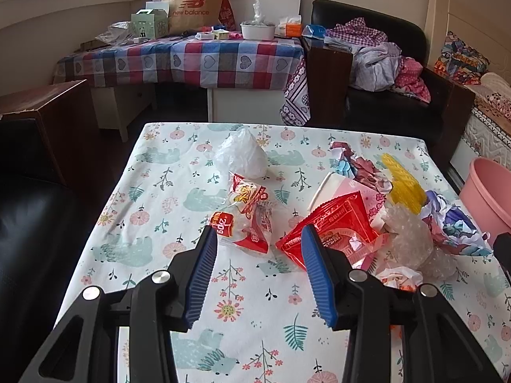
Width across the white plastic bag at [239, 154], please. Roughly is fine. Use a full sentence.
The width across the white plastic bag at [239, 154] works out to 0.06 metres.
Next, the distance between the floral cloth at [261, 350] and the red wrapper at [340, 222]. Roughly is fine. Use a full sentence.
The straight-line distance between the floral cloth at [261, 350] and the red wrapper at [340, 222] is 0.14 metres.
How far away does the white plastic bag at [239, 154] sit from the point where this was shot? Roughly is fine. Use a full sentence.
The distance from the camera to the white plastic bag at [239, 154] is 0.29 metres.
